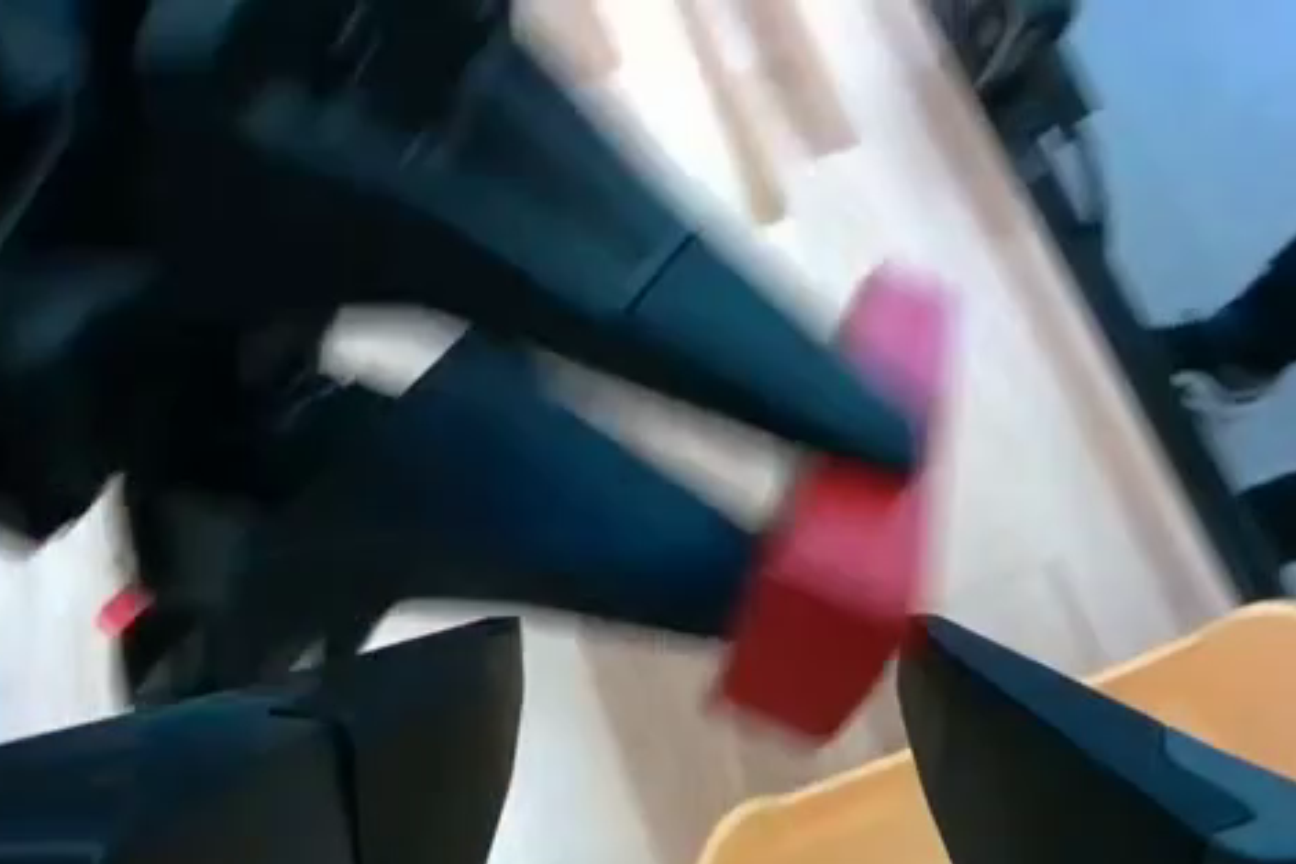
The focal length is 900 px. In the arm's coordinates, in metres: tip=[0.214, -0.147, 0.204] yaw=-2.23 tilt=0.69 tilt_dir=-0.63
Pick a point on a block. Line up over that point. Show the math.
Block: at (818, 603)
Spot straight below the gripper: (710, 659)
Gap right in the picture ≈ 0.010 m
Gap up in the picture ≈ 0.002 m
Picture right, in the arm's axes = (cos(yaw), sin(yaw)) = (cos(-2.23), sin(-2.23)) = (-0.612, -0.790)
Picture up, in the arm's axes = (-sin(yaw), cos(yaw)) = (0.790, -0.612)
Move = gap right * picture right + gap up * picture up = 0.010 * (-0.612, -0.790) + 0.002 * (0.790, -0.612) = (-0.005, -0.009) m
Target = tip + move = (0.214, -0.147) + (-0.005, -0.009) = (0.209, -0.156) m
Distance to move = sqrt((-0.005)^2 + (-0.009)^2) = 0.010 m
Already lined up (within 0.02 m)? 0.010 < 0.02, so yes
